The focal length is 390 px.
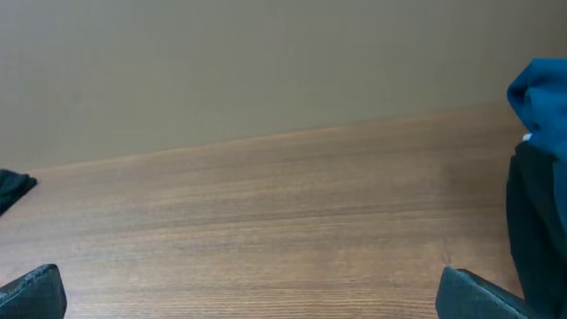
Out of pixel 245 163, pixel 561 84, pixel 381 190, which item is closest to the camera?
pixel 561 84

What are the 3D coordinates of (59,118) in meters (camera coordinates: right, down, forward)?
(-0.403, -0.074, 0.670)

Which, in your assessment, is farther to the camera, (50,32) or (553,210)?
(50,32)

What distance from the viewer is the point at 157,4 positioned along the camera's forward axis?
0.546 m

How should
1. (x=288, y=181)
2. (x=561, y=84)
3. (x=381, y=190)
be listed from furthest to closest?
(x=288, y=181), (x=381, y=190), (x=561, y=84)

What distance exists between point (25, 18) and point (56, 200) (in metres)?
0.292

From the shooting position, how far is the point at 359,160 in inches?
20.36

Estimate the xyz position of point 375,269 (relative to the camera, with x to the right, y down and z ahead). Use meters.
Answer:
(0.080, 0.096, 0.350)

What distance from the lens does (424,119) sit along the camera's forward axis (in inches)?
23.01

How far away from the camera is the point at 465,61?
0.554 metres

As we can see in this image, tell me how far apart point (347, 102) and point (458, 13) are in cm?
19.0

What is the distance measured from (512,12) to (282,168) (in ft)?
1.195

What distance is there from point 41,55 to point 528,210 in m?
0.697

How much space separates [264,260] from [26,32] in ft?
1.757

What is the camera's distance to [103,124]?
2.187ft

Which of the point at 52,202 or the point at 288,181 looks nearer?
the point at 288,181

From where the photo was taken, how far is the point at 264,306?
1.102 ft

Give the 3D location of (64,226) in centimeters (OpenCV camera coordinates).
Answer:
(-30.1, 9.1, 51.7)

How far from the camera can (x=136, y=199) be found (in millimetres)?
545

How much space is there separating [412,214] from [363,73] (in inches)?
9.90

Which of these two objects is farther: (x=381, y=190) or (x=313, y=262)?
(x=381, y=190)

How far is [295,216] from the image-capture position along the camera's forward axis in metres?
0.439

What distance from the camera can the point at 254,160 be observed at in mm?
576
